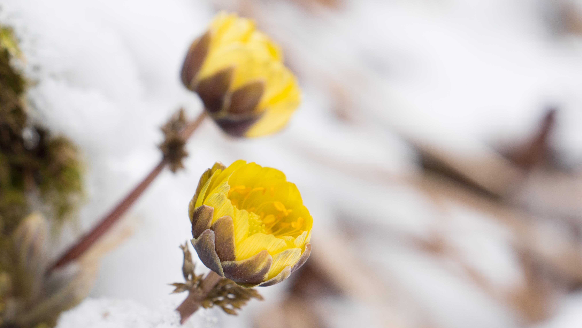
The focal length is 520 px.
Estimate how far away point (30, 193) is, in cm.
17.1
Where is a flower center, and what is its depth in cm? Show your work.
Pixel: (264, 211)
Edges: (230, 188), (299, 234)
Apparent size = sqrt((299 - 230)^2 + (234 - 188)^2) = 83 px
Physical size ≈ 1.9 cm
Depth = focal length * physical size / apparent size = 520 * 1.9 / 83 = 11.9 cm
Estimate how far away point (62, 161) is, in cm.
17.5
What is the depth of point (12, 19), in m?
0.158
